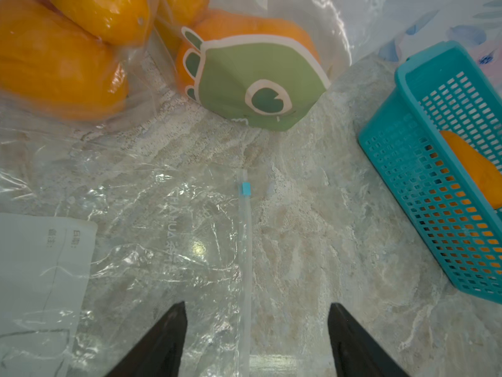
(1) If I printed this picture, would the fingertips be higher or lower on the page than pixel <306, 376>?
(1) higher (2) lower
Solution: (1)
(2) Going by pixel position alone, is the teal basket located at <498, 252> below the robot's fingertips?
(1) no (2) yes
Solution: (1)
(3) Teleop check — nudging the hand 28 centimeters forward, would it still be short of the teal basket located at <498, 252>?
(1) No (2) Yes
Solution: (1)
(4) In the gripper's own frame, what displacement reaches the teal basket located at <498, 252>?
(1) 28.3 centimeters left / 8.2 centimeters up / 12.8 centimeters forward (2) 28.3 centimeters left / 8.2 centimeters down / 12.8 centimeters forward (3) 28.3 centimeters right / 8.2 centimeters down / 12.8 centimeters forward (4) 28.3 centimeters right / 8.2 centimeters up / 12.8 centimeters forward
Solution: (3)
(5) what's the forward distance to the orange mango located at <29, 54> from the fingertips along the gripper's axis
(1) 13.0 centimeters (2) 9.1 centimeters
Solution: (2)
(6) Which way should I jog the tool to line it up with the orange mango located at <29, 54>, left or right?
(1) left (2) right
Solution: (1)
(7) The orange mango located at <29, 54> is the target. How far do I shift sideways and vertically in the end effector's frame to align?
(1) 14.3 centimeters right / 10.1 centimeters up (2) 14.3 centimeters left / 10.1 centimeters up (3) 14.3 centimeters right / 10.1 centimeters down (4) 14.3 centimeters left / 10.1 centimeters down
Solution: (2)
